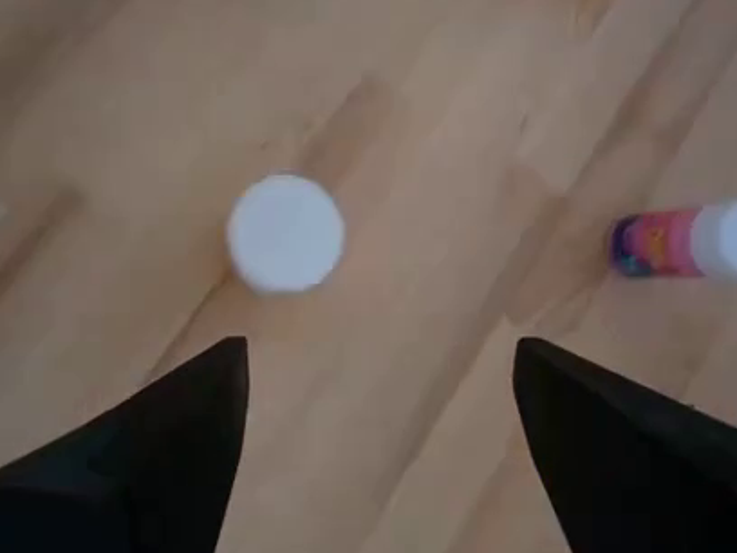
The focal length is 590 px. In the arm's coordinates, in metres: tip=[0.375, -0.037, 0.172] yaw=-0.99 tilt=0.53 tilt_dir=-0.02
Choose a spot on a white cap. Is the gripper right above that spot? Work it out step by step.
White cap: pixel (286, 223)
Spot straight below the gripper: (238, 338)
Error right in the picture ≈ 0.008 m
Error up in the picture ≈ 0.046 m
Picture right, in the arm's axes = (cos(yaw), sin(yaw)) = (cos(-0.99), sin(-0.99)) = (0.549, -0.836)
Picture up, in the arm's axes = (-sin(yaw), cos(yaw)) = (0.836, 0.549)
Move = error right × picture right + error up × picture up = 0.008 × (0.549, -0.836) + 0.046 × (0.836, 0.549) = (0.043, 0.019) m
New position = tip + move = (0.375, -0.037) + (0.043, 0.019) = (0.418, -0.018) m
Length of the move = √(0.043² + 0.019²) = 0.047 m
Lined up (within 0.02 m)? 0.047 ≥ 0.02, so no
